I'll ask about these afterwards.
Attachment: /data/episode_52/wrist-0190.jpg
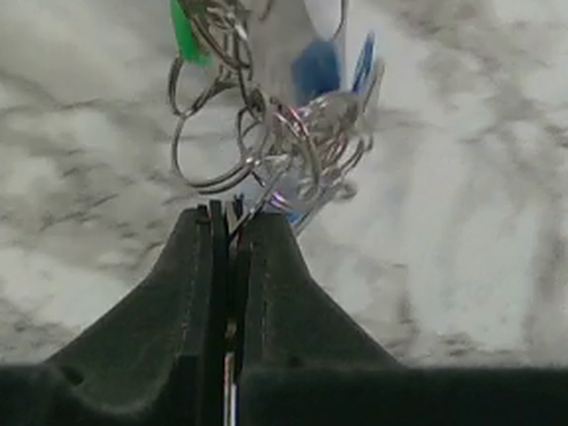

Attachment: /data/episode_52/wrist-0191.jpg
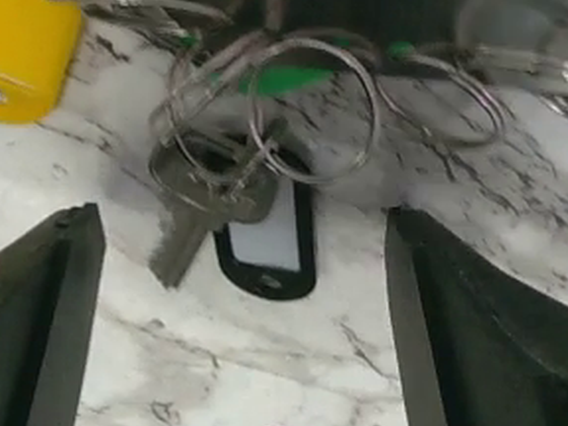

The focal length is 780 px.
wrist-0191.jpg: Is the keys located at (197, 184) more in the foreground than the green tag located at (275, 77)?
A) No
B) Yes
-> A)
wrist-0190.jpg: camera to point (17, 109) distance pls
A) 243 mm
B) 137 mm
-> A)
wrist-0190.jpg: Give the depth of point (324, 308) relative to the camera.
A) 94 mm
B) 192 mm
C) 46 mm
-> A)
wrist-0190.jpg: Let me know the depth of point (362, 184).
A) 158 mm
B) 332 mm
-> B)
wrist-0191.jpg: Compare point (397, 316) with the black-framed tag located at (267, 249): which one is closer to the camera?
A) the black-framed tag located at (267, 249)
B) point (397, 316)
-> B)
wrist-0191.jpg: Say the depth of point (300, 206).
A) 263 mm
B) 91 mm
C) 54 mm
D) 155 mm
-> D)
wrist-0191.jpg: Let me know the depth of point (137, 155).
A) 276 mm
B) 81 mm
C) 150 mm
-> C)
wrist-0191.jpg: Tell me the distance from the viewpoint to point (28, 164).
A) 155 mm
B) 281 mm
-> A)
